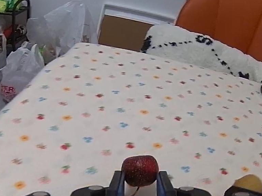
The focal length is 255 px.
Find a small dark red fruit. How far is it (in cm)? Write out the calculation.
Position in the image: (140, 170)
Opposite edges: (135, 156), (145, 186)
Apparent size = sqrt((145 - 135)^2 + (186 - 156)^2) = 32 px
Physical size: about 2.0 cm
Depth = focal length * physical size / apparent size = 255 * 2.0 / 32 = 15.9 cm
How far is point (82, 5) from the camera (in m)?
1.31
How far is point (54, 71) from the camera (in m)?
0.29
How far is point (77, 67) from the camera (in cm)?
31.4
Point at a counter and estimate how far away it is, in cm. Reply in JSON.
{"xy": [110, 107], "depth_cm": 26.0}
